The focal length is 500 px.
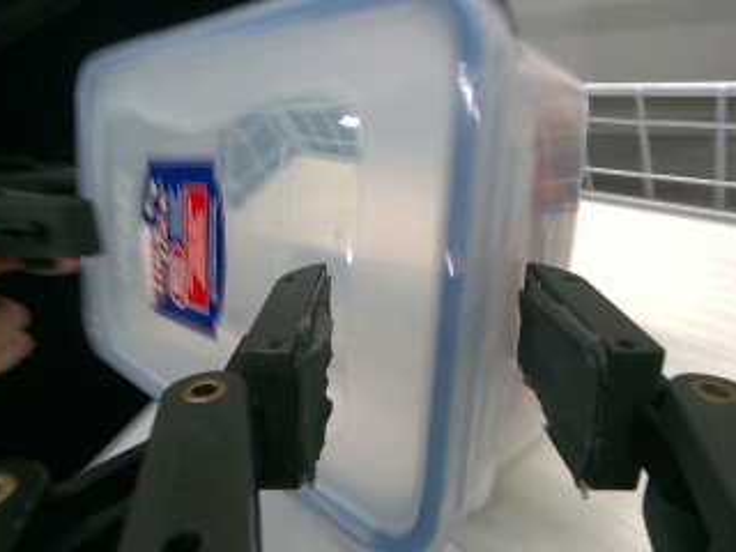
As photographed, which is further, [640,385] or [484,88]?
[484,88]

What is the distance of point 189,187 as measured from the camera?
207 millimetres

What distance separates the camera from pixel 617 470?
0.074 m

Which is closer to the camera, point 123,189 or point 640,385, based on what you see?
point 640,385

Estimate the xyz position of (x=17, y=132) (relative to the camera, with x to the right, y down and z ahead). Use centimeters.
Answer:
(-65.2, -26.8, 94.4)

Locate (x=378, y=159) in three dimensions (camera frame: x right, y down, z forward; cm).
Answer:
(0.3, -3.0, 13.0)

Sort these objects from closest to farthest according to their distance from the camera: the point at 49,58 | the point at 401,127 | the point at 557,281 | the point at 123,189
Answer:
the point at 557,281, the point at 401,127, the point at 123,189, the point at 49,58

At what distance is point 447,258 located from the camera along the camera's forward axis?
0.370 ft

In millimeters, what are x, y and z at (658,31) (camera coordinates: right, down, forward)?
(843, -710, 1411)

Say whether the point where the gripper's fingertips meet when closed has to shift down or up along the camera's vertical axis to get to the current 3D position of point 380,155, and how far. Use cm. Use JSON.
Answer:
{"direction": "up", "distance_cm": 3.8}

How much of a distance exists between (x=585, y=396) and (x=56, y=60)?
1153 mm

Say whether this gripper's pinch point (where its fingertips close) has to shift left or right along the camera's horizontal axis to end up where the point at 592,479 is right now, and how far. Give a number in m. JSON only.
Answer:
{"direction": "right", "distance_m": 0.022}

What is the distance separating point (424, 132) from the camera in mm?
114

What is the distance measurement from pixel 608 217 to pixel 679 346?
0.230ft

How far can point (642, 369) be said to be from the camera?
6.9cm

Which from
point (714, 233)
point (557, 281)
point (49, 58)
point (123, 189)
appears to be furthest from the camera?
point (49, 58)

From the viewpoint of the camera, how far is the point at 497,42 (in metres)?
0.103

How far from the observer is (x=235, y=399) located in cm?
6.4

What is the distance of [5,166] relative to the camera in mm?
263

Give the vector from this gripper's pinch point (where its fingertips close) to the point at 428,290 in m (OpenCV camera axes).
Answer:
(0.002, -0.003, 0.006)

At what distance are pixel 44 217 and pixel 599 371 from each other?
0.209 metres

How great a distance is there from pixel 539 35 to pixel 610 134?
41.4 centimetres

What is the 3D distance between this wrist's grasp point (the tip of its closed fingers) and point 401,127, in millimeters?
44

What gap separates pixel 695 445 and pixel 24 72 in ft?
3.813

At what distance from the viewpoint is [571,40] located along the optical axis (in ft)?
5.193

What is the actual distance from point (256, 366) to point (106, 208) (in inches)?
8.85

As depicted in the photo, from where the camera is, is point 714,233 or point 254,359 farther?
point 714,233
